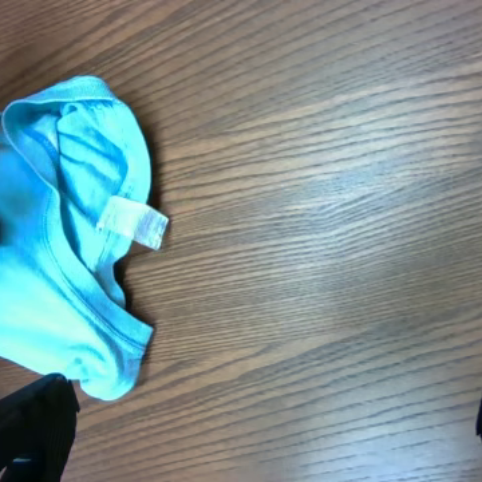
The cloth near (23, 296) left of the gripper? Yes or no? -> yes
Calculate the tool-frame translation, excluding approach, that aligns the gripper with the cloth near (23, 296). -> left: 0.182m, down: 0.093m
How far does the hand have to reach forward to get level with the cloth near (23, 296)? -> 0.189m
